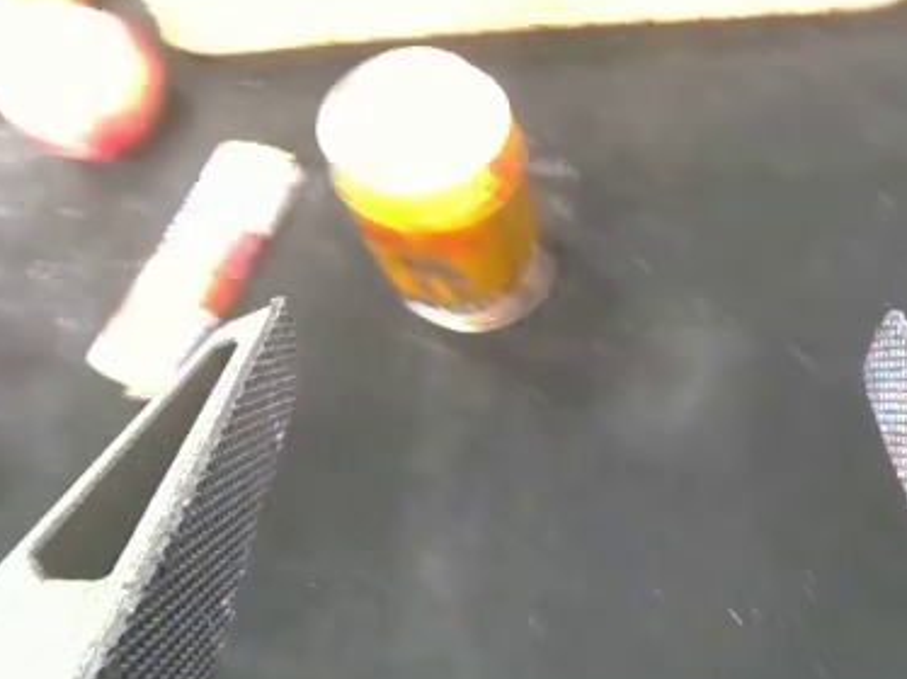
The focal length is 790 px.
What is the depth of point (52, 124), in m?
0.385
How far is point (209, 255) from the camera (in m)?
0.356
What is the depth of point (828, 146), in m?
0.339
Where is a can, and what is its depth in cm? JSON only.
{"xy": [423, 146], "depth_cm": 26.3}
